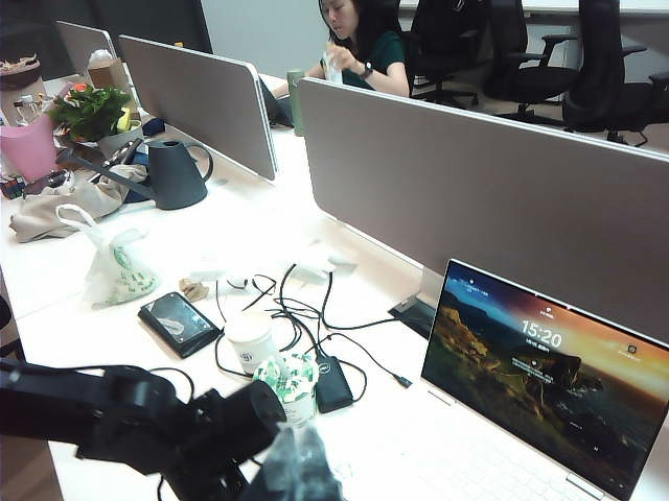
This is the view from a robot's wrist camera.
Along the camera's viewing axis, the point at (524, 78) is 294.0 centimetres out.
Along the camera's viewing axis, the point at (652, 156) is 53.1 centimetres out.
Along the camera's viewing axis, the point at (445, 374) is 70.6 centimetres out.
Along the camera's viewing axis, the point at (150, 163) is 132.6 centimetres out.
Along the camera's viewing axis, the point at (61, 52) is 408.6 centimetres out.
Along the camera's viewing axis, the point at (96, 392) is 38.0 centimetres out.
